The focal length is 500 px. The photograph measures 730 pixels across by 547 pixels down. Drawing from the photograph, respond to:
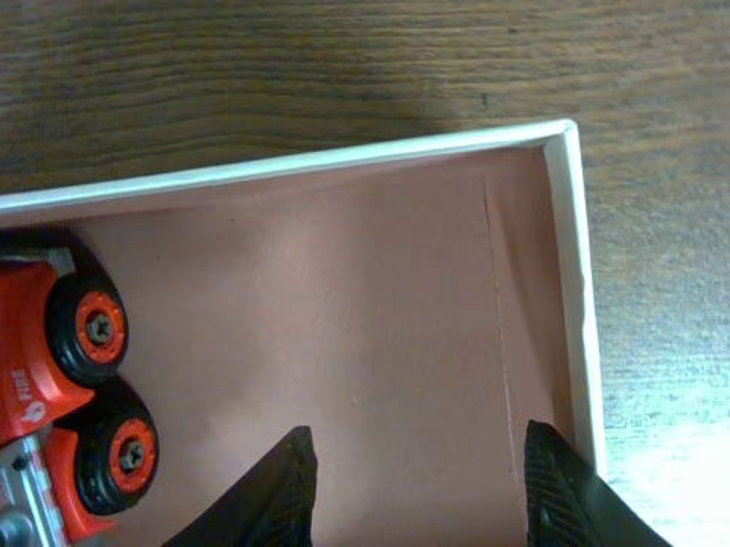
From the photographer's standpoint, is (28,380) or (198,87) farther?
(198,87)

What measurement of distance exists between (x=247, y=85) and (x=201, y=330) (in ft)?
0.27

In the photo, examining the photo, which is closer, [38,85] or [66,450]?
[66,450]

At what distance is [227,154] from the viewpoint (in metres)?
0.16

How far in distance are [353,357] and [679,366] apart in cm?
11.0

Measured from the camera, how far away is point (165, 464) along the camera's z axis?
0.592 ft

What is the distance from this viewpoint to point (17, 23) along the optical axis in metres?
0.17

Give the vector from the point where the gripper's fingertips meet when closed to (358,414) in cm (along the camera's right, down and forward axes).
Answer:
(-1.0, 1.4, 7.6)

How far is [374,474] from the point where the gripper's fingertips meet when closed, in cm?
8.6

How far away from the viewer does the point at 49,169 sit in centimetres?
17.1

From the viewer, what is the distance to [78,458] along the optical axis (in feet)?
0.44

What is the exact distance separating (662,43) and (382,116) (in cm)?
8.9

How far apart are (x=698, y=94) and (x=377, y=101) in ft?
0.33

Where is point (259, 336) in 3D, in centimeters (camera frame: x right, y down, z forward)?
(-3.5, 2.1, 17.0)

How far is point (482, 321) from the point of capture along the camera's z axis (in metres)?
0.16

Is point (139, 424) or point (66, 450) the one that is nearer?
point (66, 450)

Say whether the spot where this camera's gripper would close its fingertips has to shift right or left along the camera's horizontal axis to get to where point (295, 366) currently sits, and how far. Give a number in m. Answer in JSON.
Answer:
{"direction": "left", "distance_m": 0.031}

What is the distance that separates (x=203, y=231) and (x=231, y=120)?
0.04m

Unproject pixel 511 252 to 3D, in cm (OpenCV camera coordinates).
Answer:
(4.6, -0.6, 15.1)

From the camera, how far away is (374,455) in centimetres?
17.2

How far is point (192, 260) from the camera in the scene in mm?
168

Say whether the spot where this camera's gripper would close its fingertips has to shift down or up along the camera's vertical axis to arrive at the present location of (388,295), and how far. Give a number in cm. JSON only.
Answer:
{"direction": "up", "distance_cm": 2.7}

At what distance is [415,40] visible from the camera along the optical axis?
0.15 m

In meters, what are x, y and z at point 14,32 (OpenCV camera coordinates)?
(-0.111, -0.077, 0.165)

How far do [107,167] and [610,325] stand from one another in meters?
0.17
